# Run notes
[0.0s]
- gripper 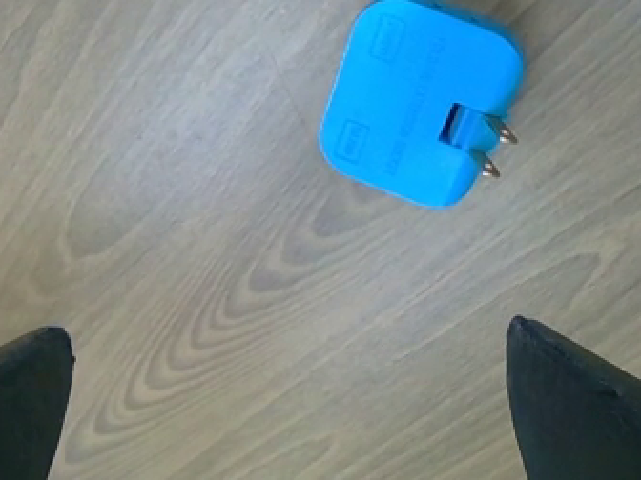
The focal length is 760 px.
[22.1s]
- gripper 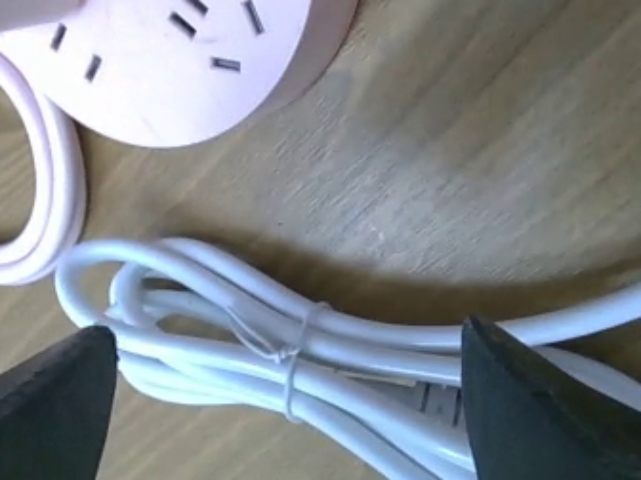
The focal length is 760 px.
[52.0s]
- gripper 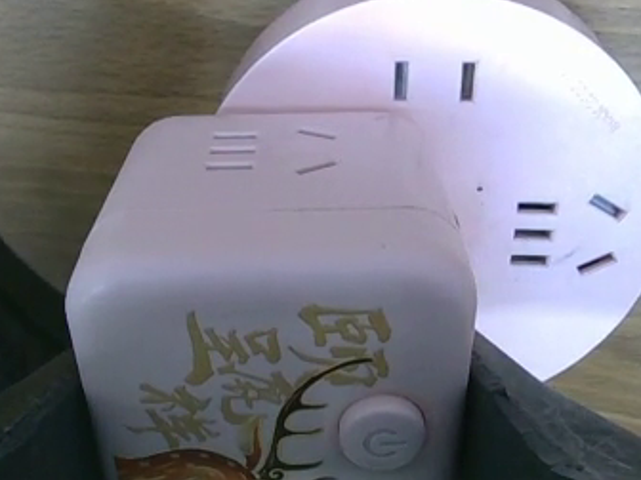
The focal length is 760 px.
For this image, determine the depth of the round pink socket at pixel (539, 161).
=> 15.3 cm.
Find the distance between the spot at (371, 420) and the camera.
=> 10.9 cm.
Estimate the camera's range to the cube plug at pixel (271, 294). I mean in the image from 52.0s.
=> 10.1 cm.
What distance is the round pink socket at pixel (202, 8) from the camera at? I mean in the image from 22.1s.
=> 17.4 cm.
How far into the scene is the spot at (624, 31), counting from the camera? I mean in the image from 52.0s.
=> 16.5 cm.
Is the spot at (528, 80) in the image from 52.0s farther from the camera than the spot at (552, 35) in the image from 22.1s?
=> No.
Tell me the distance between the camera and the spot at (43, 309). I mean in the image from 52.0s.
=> 16.2 cm.
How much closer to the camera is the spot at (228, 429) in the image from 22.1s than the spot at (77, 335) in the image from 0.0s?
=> 10.1 cm.
